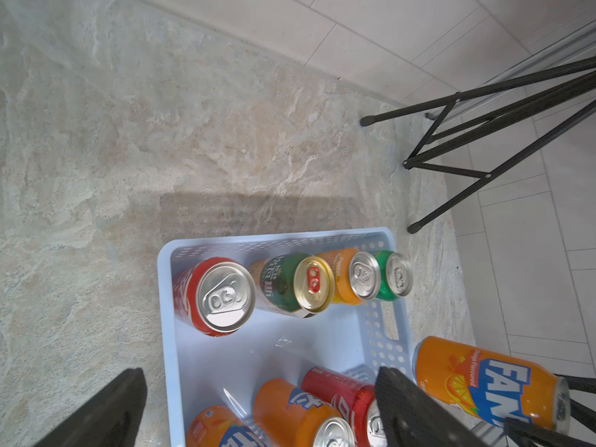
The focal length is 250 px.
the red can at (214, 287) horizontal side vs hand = left
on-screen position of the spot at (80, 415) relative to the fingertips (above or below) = below
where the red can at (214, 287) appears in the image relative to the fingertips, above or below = above
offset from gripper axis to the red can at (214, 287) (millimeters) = 39 left / 40 down
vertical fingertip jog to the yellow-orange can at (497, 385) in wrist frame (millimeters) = 145 down
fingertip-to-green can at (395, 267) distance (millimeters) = 283
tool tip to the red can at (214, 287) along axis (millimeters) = 101
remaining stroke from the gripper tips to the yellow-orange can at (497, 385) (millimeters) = 92
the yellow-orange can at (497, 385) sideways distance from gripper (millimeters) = 231 right
